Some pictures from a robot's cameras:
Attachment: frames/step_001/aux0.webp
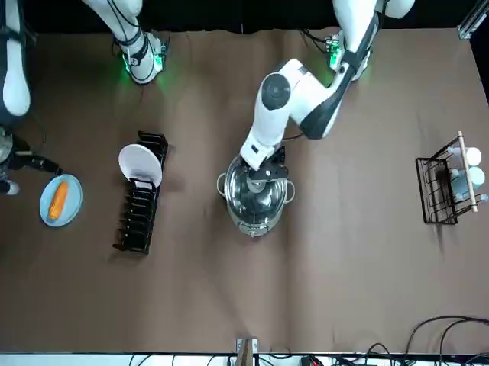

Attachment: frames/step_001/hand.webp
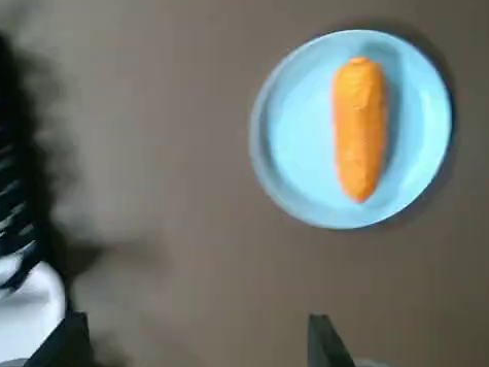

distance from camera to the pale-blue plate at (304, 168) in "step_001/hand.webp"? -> 15.7 in from the camera.
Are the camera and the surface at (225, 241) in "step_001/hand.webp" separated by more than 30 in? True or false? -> false
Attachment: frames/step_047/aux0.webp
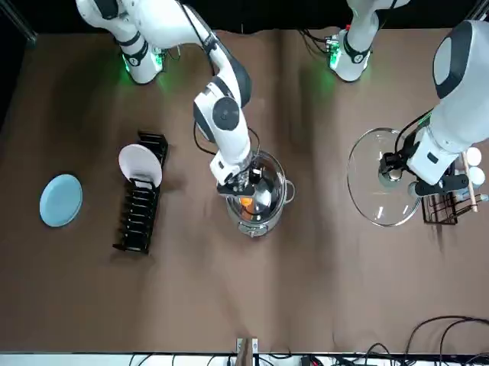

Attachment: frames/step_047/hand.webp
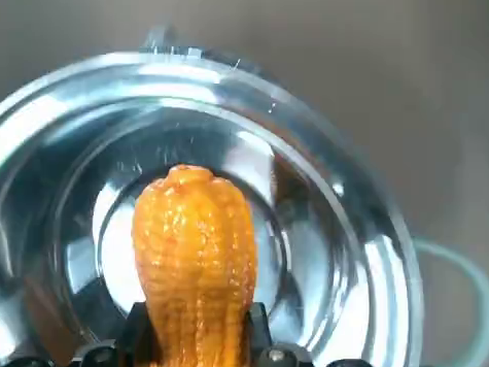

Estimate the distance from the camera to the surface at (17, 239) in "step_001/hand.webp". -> Close to 14.3 in.
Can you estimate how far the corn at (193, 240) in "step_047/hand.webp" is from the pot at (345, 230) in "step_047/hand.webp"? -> 2.8 in or so.
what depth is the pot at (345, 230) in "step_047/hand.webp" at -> I'd say 6.6 in.
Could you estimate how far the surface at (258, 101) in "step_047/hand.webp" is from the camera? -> Approximately 7.9 in.
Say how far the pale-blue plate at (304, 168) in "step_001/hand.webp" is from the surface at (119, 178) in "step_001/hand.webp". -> approx 7.2 in
